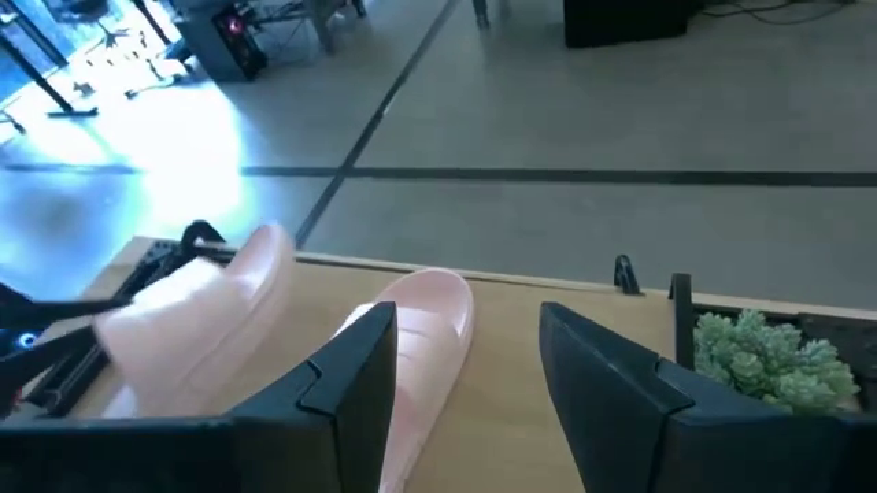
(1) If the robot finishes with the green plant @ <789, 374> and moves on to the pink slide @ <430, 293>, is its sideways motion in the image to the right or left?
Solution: Left.
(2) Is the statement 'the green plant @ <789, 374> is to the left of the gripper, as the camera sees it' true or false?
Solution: False.
